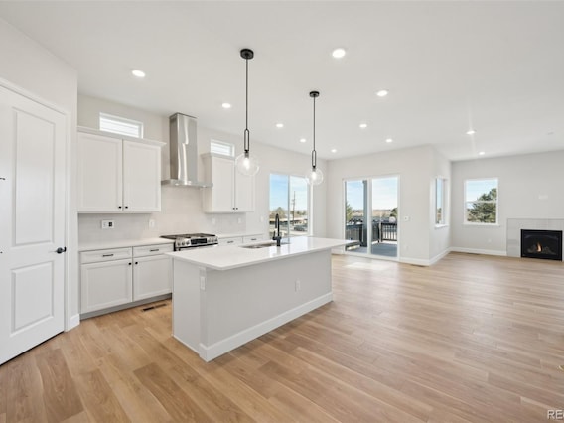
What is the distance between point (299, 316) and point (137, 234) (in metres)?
2.81

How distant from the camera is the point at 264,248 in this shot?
126 inches

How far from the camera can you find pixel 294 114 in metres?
4.42

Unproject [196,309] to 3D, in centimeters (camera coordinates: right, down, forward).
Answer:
(-82, 94, 257)

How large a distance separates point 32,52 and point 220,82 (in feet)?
5.89

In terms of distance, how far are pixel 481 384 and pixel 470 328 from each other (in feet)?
3.72

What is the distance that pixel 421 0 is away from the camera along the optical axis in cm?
195

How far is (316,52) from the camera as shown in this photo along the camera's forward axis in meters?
2.65

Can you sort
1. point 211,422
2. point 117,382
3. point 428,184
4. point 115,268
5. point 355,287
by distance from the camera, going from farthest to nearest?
1. point 428,184
2. point 355,287
3. point 115,268
4. point 117,382
5. point 211,422

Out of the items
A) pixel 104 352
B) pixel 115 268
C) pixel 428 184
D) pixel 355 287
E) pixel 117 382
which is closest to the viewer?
pixel 117 382

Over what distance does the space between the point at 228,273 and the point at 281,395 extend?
44.1 inches

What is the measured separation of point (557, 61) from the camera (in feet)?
8.73

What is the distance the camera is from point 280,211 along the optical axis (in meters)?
6.85

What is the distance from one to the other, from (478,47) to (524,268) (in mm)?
5839

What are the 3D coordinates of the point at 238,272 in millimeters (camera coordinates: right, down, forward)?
(-432, 618, 2694)

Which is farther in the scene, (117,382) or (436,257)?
(436,257)

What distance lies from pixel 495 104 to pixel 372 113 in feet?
5.82

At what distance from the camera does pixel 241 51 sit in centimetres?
266

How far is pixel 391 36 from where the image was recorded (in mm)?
2372

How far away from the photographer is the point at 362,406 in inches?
72.1

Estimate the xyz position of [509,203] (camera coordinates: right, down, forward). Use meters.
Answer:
(6.61, -0.25, 7.32)

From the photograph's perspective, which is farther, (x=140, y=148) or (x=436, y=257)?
(x=436, y=257)
